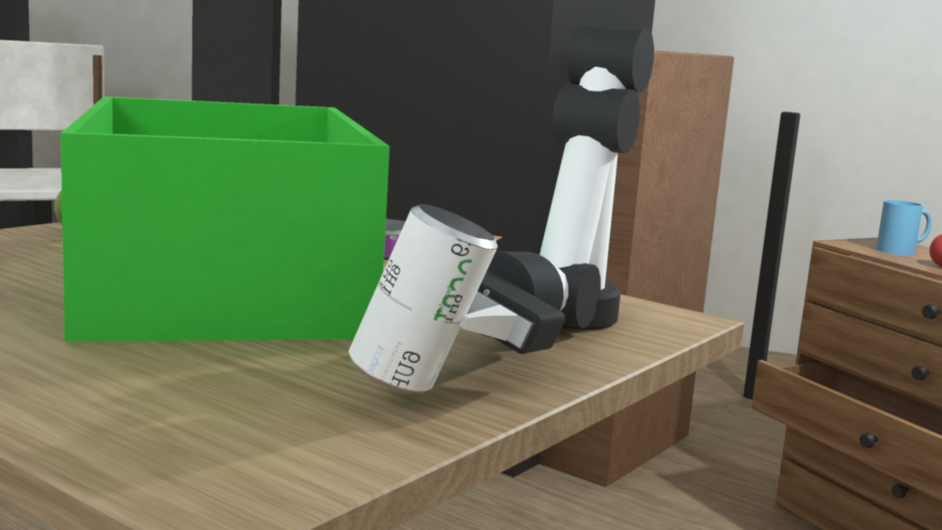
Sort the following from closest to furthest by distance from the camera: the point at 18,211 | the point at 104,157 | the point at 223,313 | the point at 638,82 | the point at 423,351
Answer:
the point at 423,351
the point at 104,157
the point at 223,313
the point at 638,82
the point at 18,211

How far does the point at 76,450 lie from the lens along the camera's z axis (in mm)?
637

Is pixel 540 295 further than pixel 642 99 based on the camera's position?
No

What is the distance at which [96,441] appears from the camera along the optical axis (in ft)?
2.143

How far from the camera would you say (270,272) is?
0.868m

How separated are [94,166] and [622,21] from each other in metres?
1.703

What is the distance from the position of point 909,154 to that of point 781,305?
620 millimetres

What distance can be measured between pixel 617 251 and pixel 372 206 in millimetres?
1376

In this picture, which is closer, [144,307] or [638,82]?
[144,307]

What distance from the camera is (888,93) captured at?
10.453 feet

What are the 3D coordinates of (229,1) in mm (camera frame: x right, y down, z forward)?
(-715, -783, 3053)

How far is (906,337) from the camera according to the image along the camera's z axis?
1.936 metres

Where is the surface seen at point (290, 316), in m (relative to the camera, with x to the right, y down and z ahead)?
(-0.155, 0.044, 0.881)

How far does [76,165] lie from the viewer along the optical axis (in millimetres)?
810

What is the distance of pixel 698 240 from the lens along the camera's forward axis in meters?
2.448

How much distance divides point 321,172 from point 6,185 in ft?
7.732

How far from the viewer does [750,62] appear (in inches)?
129.24

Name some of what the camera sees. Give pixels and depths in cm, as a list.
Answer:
- can (422, 299): 69.9 cm
